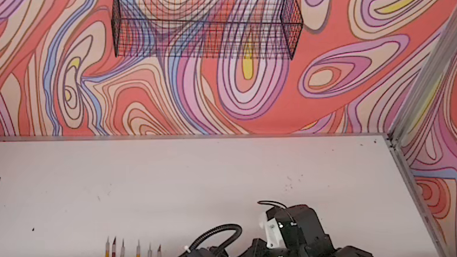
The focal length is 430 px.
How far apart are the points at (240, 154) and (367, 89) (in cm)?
38.0
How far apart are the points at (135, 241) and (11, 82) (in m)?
0.53
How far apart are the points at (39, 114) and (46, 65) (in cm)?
16.2
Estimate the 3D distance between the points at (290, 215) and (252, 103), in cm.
56.0
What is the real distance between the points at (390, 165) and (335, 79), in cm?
28.0
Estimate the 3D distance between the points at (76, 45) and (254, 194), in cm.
57.5
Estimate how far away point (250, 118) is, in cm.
122.9
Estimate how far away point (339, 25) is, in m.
1.02
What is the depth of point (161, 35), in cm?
102.9
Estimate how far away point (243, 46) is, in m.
1.06
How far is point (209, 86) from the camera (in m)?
1.15
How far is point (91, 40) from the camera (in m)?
1.04
